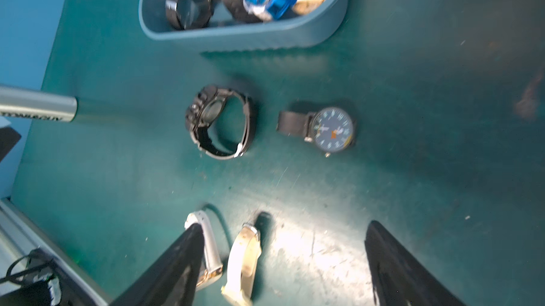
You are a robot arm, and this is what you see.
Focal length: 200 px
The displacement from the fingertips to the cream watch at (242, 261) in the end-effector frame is 1.4 in to the left, 4.0 in down and 2.0 in forward.
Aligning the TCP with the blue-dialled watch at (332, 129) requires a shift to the right.
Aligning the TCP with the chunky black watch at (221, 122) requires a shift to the left.
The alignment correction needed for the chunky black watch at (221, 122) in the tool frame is 2.9 in to the left and 1.0 in down.
